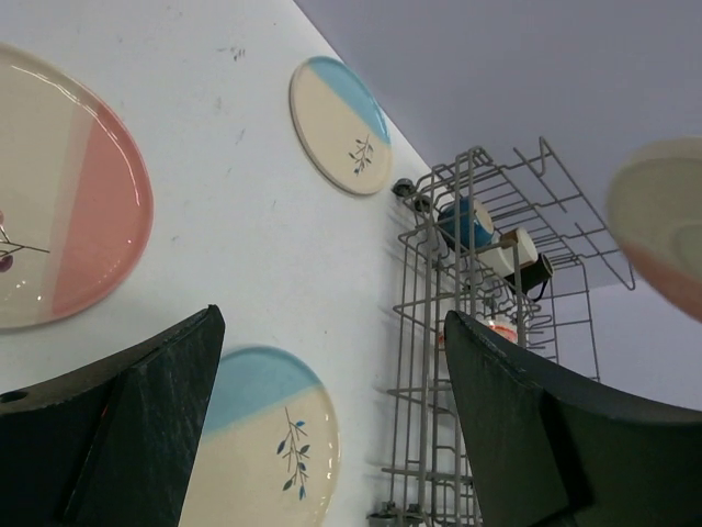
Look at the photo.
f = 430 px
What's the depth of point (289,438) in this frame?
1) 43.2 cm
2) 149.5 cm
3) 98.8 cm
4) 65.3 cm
1
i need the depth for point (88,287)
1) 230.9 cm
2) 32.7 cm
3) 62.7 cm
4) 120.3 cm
2
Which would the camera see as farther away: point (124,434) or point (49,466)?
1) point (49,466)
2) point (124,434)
2
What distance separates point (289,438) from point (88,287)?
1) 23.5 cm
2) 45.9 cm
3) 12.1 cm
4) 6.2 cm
1
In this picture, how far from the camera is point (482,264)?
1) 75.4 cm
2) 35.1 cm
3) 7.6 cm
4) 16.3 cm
1
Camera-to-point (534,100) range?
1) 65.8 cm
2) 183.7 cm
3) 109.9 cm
1
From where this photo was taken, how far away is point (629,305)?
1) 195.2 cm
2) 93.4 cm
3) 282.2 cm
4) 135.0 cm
2
